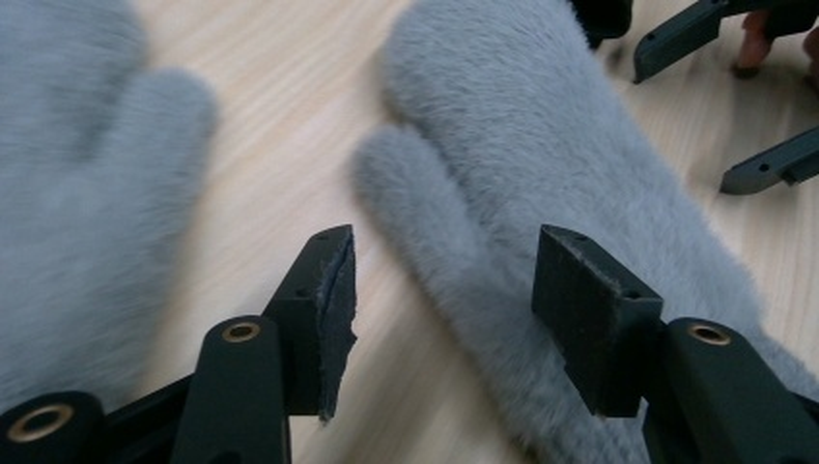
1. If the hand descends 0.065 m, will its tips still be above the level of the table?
no
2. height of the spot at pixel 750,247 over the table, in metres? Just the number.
0.000
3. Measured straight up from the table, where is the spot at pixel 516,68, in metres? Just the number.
0.027
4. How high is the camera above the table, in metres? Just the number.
0.132
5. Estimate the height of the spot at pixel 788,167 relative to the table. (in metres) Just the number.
0.025
